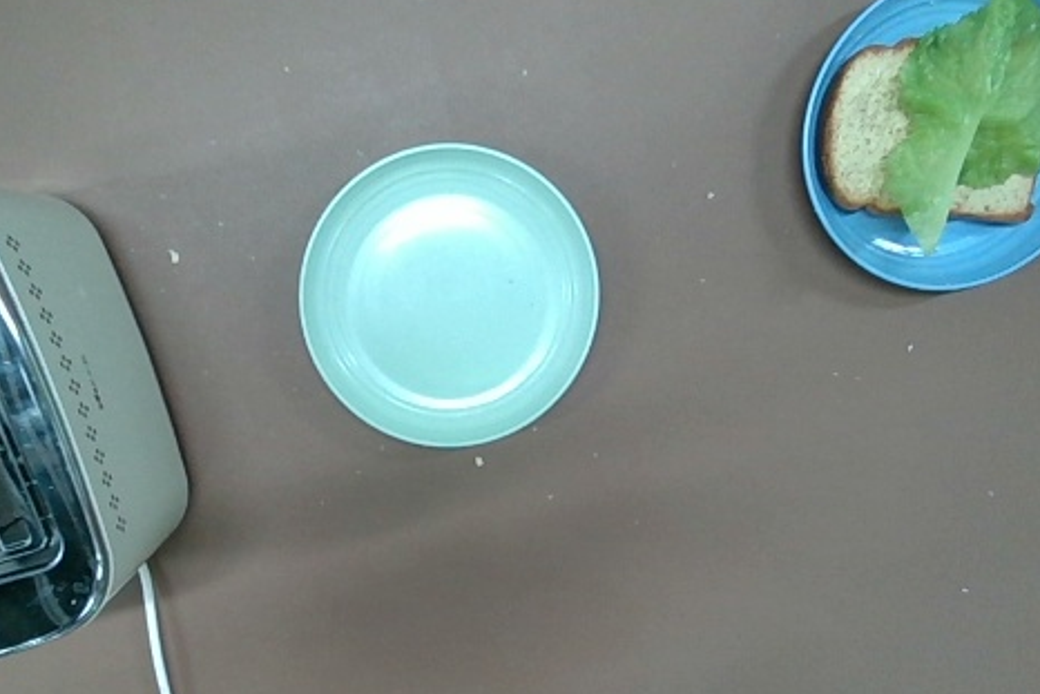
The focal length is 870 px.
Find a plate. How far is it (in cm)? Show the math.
Pixel: (451, 268)
Edge pixels: (449, 143), (449, 445)
Size in pixels = 445 - 143 = 302 px
Actual size ~ 19.9 cm
Depth = focal length * actual size / size in pixels = 870 * 19.9 / 302 = 57.3 cm
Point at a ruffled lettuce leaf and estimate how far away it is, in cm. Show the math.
Pixel: (992, 83)
Edge pixels: (922, 41), (1025, 173)
Size in pixels = sqrt((1025 - 922)**2 + (173 - 41)**2) = 167 px
Actual size ~ 10.9 cm
Depth = focal length * actual size / size in pixels = 870 * 10.9 / 167 = 56.8 cm
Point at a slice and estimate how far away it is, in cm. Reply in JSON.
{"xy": [862, 123], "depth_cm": 54.9}
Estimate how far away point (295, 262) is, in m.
0.590
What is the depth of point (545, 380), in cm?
59.1
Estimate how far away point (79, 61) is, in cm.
56.3
